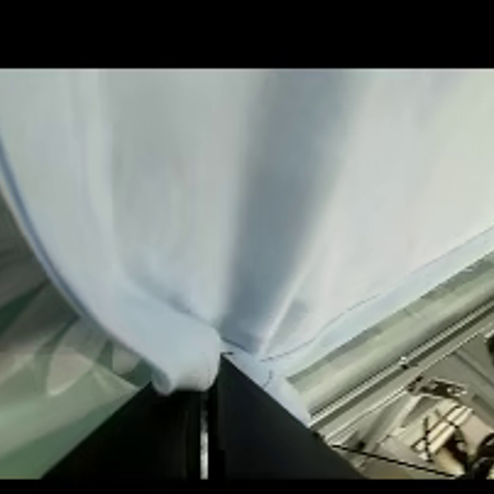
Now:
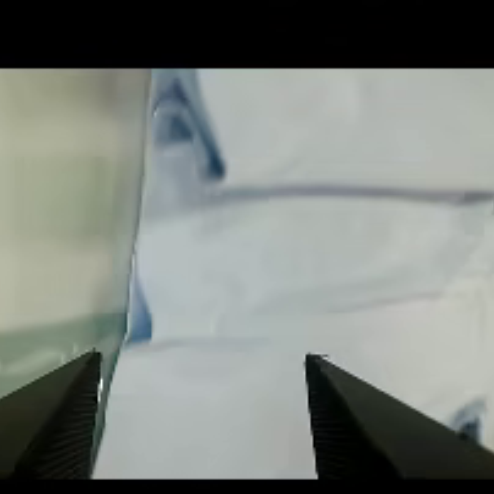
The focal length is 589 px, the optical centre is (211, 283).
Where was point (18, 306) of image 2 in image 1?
out of view
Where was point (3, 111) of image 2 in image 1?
out of view
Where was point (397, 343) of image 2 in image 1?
out of view
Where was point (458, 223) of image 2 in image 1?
out of view
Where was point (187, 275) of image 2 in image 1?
out of view
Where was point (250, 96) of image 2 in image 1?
out of view
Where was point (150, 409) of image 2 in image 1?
out of view
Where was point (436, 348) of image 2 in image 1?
out of view
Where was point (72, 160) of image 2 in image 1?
out of view
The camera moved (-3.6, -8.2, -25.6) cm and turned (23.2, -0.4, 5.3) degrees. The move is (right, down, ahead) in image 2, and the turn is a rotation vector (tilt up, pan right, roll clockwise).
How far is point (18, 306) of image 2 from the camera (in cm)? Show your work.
In image 1: out of view, so can't triangulate
Estimated depth: about 24.0 cm
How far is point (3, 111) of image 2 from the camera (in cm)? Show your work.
In image 1: out of view, so can't triangulate
Estimated depth: about 21.0 cm
